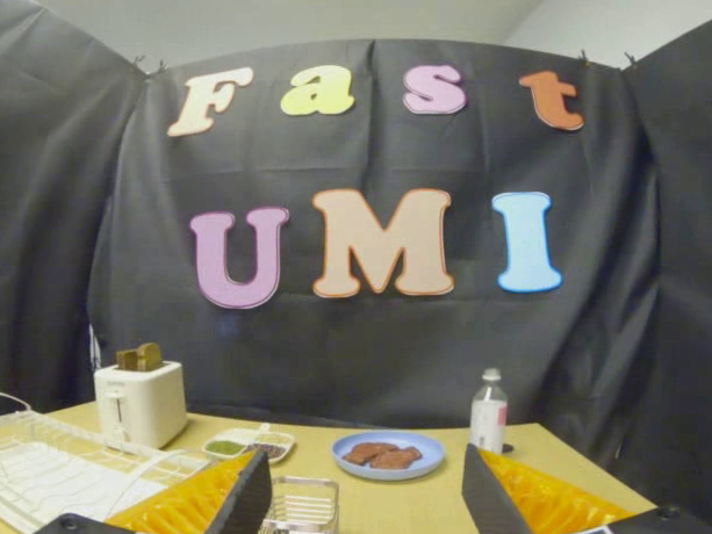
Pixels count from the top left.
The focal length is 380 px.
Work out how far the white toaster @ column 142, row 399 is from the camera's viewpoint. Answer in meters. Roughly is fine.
0.55 m.

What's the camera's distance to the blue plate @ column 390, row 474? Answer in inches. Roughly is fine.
19 in from the camera.

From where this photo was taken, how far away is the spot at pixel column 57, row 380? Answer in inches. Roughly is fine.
Roughly 31 in.

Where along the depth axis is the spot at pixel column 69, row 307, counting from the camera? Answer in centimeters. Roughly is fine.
The camera is 89 cm from the spot at pixel column 69, row 307.

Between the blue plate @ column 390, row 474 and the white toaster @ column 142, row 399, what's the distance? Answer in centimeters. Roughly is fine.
About 45 cm apart.

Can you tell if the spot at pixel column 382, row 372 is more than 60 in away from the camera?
No

